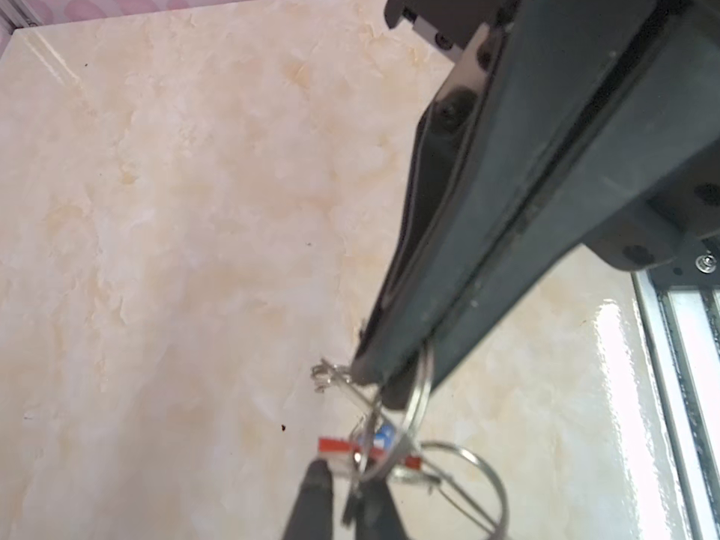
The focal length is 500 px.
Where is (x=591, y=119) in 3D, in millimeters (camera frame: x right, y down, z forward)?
(40, -25, 87)

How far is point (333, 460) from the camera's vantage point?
0.560 ft

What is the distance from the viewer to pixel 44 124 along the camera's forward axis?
55.6 cm

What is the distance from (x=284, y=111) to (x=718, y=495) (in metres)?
0.45

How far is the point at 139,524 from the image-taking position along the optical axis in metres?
0.39

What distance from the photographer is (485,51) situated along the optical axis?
98mm

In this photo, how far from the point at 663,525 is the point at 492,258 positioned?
342 millimetres

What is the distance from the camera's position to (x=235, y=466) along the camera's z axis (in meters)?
0.39

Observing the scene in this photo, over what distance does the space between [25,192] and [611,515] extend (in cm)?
59.2

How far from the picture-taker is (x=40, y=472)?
411 mm

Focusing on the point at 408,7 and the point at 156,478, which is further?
the point at 156,478

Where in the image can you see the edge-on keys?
(340,446)

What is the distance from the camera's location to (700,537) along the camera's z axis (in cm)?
34.1

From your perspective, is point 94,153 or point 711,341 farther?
point 94,153

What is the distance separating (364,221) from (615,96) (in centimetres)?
37.0

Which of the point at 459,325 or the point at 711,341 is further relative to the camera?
the point at 711,341

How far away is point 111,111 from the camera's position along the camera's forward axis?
0.55 meters

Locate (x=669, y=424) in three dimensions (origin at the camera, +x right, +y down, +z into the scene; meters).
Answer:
(0.208, 0.094, 0.367)
